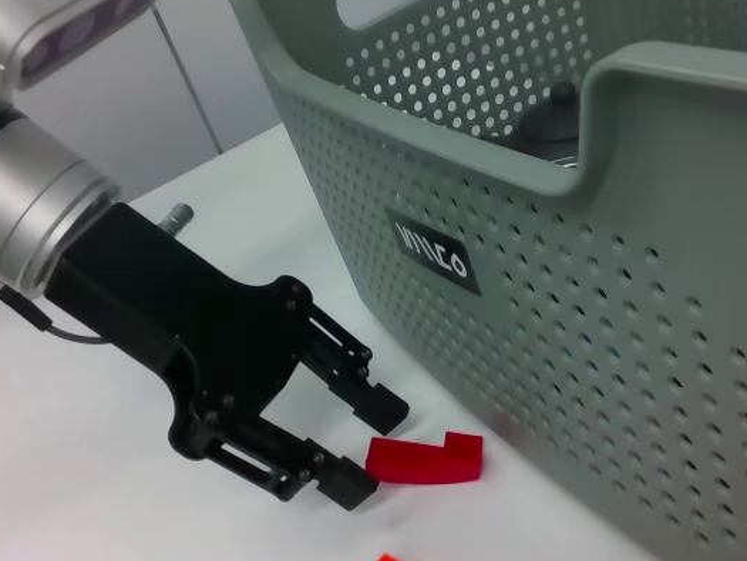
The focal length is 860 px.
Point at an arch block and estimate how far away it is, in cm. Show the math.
Location: (424, 459)
Edges: (366, 458), (483, 458)
Size in the image = 483 − 366 = 117 px
Real size ≈ 4.8 cm
Depth = focal length × real size ÷ size in the image = 860 × 4.8 ÷ 117 = 35.3 cm
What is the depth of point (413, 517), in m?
0.343
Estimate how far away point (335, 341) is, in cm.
36.2
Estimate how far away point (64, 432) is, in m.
0.467
